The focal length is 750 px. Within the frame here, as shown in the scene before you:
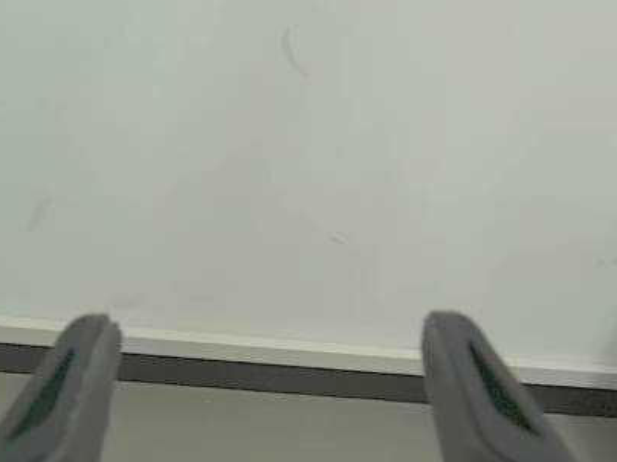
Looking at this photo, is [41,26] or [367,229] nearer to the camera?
[41,26]

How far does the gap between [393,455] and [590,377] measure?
0.246 meters

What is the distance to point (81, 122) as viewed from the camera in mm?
640

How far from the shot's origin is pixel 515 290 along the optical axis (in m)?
0.783

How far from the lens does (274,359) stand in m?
0.783

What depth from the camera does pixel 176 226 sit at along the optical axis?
2.303 ft

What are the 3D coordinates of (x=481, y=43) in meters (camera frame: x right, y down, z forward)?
(0.144, -0.158, 0.646)

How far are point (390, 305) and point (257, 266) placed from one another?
148 millimetres

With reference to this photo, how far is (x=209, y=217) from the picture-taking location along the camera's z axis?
70.1 centimetres

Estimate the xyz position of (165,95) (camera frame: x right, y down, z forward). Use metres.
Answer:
(-0.123, -0.117, 0.636)

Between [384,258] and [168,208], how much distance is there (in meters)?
0.218

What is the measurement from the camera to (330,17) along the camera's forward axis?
0.620m

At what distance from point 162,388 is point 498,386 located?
73.6 centimetres

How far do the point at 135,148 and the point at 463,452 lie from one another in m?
0.603

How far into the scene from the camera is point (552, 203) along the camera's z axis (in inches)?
28.91

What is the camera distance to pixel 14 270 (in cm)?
70.7

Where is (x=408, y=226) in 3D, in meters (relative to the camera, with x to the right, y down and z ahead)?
(0.095, -0.005, 0.730)

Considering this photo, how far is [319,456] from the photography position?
2.465 ft

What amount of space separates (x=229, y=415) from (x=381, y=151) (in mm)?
318
